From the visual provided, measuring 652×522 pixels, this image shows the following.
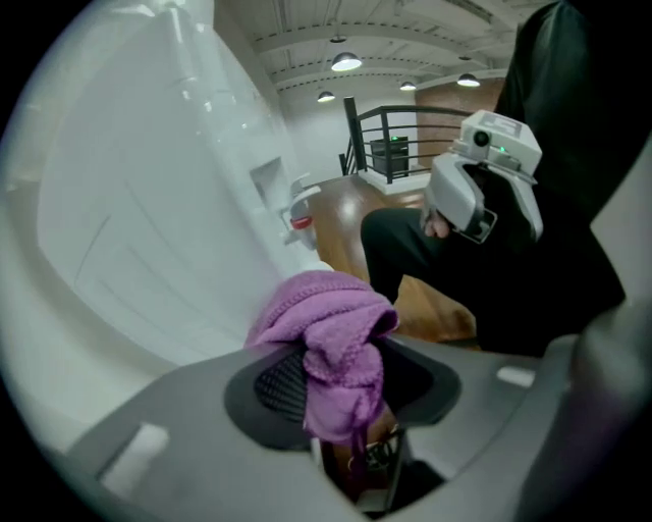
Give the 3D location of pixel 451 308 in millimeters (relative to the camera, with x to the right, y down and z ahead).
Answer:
(636, 263, 672)

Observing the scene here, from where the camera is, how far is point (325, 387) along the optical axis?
0.081 meters

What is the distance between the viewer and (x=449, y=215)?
0.114 metres

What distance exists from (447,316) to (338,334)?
85.6 centimetres

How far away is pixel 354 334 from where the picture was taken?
84mm

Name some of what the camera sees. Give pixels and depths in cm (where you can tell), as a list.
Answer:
- bunched purple terry cloth [331, 335]: 8.5 cm
- white boxy water dispenser [133, 224]

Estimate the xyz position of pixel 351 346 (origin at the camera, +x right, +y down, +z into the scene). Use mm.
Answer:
(11, 50, 80)

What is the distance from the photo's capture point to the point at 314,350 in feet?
0.283

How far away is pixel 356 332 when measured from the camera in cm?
8.5

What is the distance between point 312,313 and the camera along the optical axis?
0.094 metres

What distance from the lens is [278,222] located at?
23.1 cm

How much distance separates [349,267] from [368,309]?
3.032 ft

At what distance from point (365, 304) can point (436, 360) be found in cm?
5.4

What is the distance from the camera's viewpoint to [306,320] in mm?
92

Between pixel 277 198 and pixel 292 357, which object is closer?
pixel 292 357

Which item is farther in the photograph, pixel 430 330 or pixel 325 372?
pixel 430 330

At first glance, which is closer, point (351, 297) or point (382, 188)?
point (351, 297)
